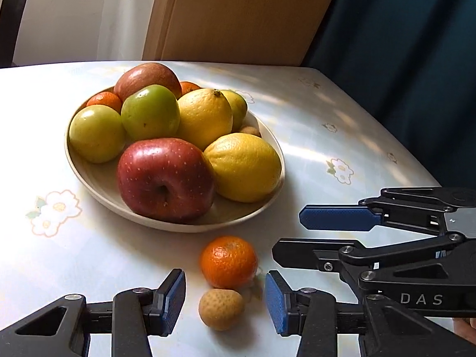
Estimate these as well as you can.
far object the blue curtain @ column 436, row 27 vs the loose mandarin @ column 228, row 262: blue curtain
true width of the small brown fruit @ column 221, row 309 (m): 0.026
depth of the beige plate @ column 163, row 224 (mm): 197
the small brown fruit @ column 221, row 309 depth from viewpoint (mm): 173
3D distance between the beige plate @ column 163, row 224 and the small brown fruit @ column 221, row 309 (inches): 2.6
